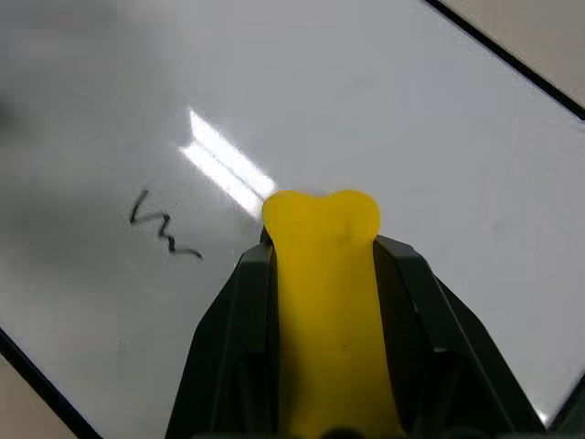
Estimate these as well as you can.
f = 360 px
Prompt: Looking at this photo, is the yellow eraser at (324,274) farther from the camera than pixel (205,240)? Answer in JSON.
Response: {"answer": false}

